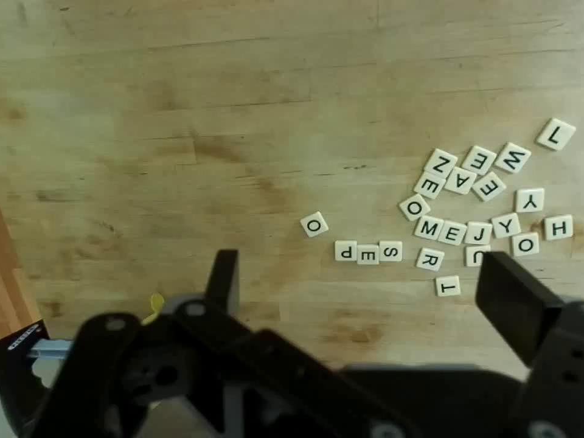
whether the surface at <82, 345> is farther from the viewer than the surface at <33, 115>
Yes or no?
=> No.
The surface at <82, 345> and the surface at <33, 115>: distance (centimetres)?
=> Straight line: 34.7 cm.
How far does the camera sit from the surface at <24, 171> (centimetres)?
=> I'd say 39.8 cm.
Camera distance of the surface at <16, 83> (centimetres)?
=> I'd estimate 36.3 cm.
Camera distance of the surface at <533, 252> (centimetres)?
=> The depth is 37.1 cm.
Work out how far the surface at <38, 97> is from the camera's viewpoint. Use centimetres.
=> Its depth is about 36.6 cm.
